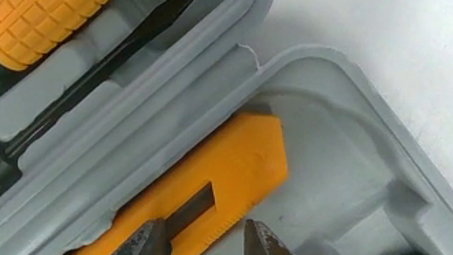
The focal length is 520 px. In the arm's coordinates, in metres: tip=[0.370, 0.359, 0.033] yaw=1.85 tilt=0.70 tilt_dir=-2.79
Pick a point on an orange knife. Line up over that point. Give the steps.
Orange knife: pixel (226, 162)
Where the gripper would land: (195, 231)
Offset right in the image ≈ 0.009 m
Offset up in the image ≈ 0.020 m
Image right, in the arm's axes = (cos(yaw), sin(yaw)) = (cos(1.85), sin(1.85)) = (-0.276, 0.961)
Image up, in the arm's axes = (-sin(yaw), cos(yaw)) = (-0.961, -0.276)
Move = offset right × image right + offset up × image up = 0.009 × (-0.276, 0.961) + 0.020 × (-0.961, -0.276) = (-0.022, 0.003) m
Target = tip + move = (0.370, 0.359) + (-0.022, 0.003) = (0.348, 0.362) m
Distance to move = √((-0.022)² + 0.003²) = 0.022 m
Already lined up (within 0.02 m)? 0.022 ≥ 0.02, so no
